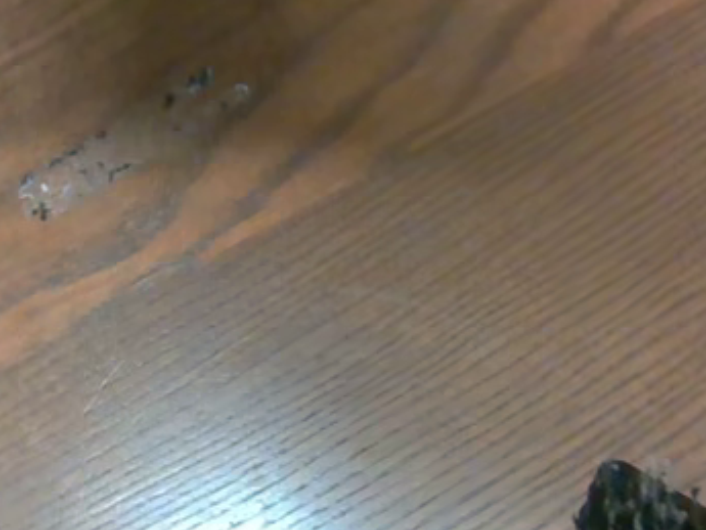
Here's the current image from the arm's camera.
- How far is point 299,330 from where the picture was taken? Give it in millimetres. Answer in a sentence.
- The estimated depth of point 299,330 from the camera is 218 millimetres.
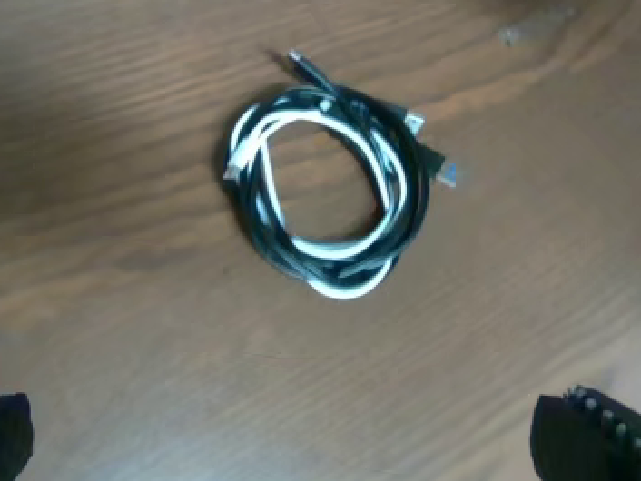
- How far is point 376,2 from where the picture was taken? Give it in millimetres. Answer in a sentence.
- The estimated depth of point 376,2 from the camera is 393 millimetres.
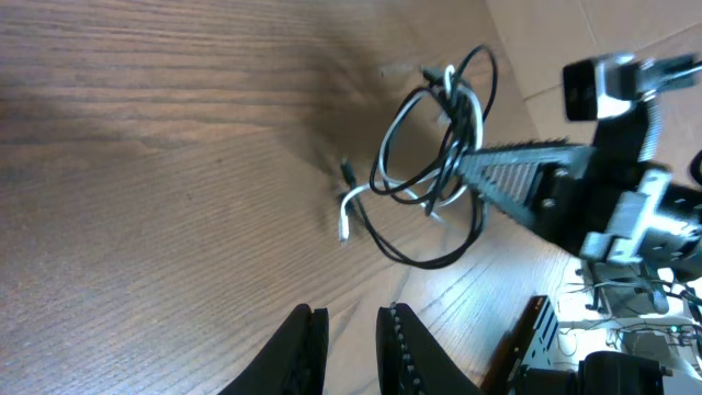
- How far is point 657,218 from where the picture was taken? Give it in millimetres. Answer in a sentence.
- The estimated depth of point 657,218 from the camera is 222 millimetres.
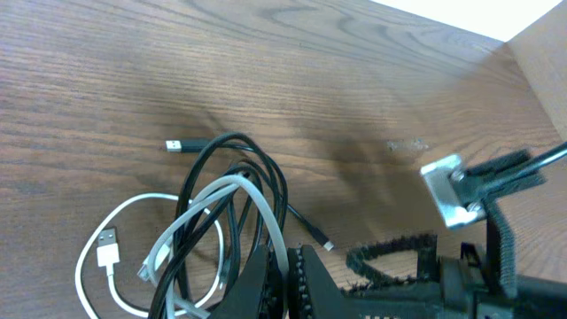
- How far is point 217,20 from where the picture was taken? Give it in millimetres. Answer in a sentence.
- The estimated depth of point 217,20 from the camera is 358 millimetres.
